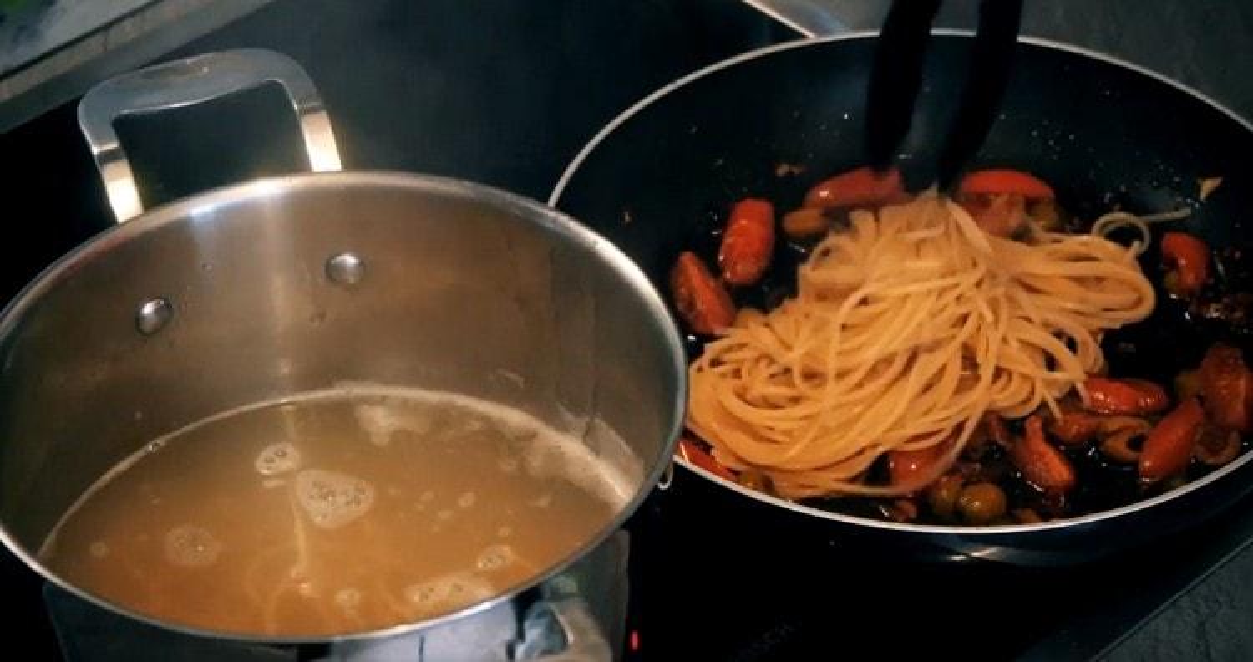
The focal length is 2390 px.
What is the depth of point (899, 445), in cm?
95.3
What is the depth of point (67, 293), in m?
0.802
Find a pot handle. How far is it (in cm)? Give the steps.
Location: (192, 92)
Edge pixels: (82, 129), (316, 89)
Apparent size = √((316 − 82)² + (129 − 89)²) = 237 px
Physical size ≈ 8.5 cm
Depth = focal length × physical size ÷ apparent size = 2390 × 8.5 ÷ 237 = 85.7 cm
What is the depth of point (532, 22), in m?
1.118
